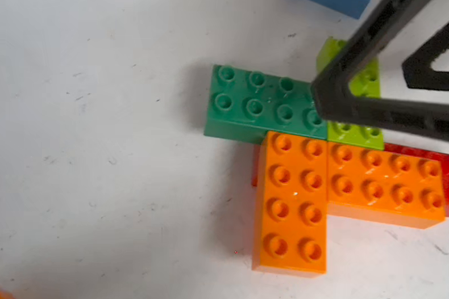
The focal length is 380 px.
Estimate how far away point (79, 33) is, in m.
0.241
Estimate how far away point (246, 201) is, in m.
0.220
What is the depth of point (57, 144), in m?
0.213
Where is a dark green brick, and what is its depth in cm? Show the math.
Position in the image: (254, 104)
Edges: (265, 135), (274, 75)
Size in the image = √((274 - 265)² + (135 - 75)²) = 61 px
Physical size ≈ 3.3 cm
Distance = focal length × physical size / size in the image = 380 × 3.3 / 61 = 20.6 cm
